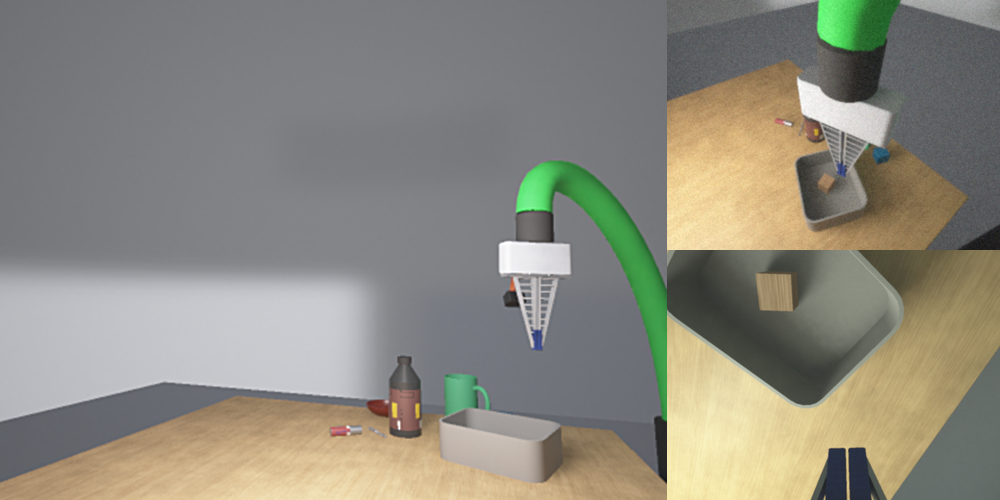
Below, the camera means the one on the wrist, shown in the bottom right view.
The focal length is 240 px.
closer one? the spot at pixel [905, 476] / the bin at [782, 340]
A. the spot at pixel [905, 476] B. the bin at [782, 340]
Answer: B
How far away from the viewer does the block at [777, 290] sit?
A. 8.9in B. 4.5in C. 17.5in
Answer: A
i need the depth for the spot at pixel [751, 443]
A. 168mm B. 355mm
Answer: B
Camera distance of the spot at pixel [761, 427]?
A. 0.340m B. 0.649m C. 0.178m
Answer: A
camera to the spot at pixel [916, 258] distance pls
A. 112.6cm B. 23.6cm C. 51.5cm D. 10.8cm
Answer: B
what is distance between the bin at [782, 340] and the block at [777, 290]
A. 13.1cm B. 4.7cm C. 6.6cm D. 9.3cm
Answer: C
